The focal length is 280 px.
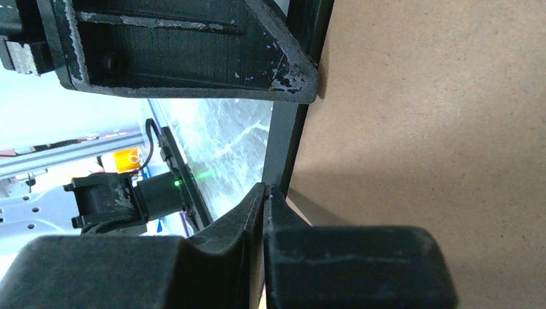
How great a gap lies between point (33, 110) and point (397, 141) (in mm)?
674

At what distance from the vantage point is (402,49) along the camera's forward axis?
0.080 metres

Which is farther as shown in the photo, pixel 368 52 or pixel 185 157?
pixel 185 157

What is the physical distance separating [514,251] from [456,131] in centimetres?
3.3

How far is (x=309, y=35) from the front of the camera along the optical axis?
102 mm

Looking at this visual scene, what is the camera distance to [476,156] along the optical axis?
0.233 ft

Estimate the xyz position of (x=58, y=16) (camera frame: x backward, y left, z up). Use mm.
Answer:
(-81, 64, 40)

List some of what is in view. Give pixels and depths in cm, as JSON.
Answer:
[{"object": "backing", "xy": [418, 129], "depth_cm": 8.2}]

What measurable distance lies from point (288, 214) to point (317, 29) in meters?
0.066

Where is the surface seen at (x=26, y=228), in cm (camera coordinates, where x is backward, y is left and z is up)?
(-29.6, 26.9, -8.0)

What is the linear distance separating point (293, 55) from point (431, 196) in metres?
0.067

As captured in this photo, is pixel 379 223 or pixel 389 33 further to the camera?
pixel 379 223

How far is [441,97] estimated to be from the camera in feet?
0.244

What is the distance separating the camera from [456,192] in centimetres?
7.8

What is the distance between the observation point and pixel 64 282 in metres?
0.030

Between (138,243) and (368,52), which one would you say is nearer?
(138,243)

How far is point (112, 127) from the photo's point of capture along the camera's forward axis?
2.219ft

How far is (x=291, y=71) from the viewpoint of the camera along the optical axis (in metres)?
0.106
